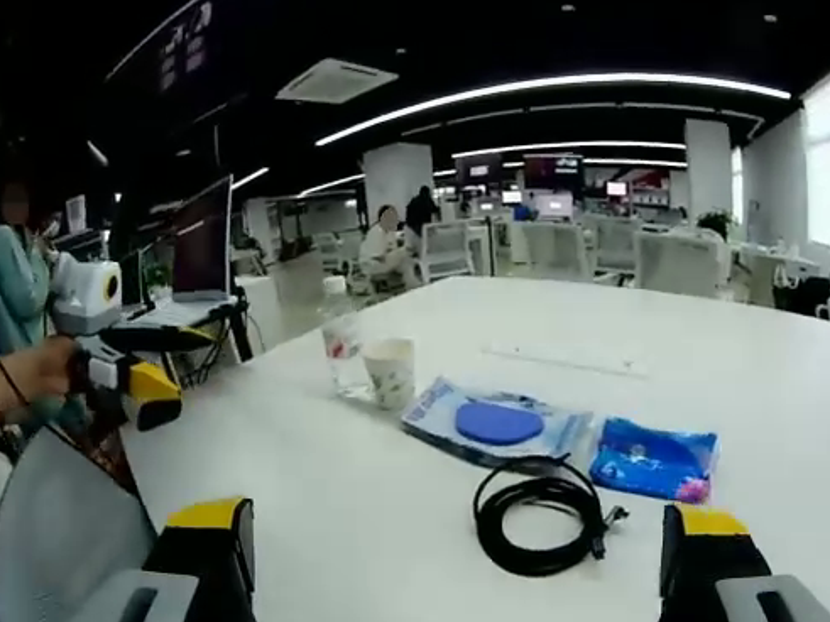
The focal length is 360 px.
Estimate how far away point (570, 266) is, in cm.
200.1
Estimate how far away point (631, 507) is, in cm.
27.6
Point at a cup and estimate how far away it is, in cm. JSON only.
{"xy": [391, 359], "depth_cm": 44.2}
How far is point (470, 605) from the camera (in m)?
0.210
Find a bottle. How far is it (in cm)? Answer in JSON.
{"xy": [338, 313], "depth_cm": 47.8}
